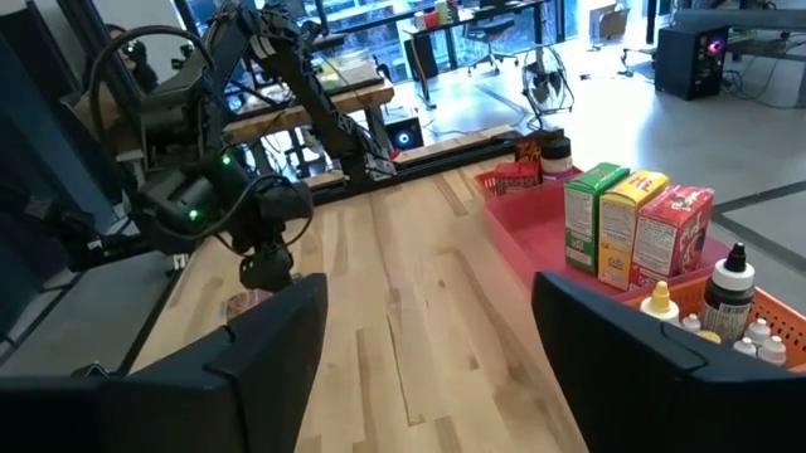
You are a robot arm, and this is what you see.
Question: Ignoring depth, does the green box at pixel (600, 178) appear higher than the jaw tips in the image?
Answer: yes

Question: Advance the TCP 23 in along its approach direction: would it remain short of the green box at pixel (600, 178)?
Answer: no

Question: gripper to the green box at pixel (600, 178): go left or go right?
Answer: right

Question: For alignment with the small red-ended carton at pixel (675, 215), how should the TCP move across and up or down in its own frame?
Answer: right by 25.3 cm, then down by 7.4 cm

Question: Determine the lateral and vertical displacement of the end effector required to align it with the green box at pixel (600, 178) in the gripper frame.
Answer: right by 22.3 cm, then down by 6.2 cm

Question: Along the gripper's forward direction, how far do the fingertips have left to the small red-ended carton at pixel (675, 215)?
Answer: 27.3 cm

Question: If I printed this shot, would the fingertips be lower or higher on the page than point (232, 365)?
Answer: higher

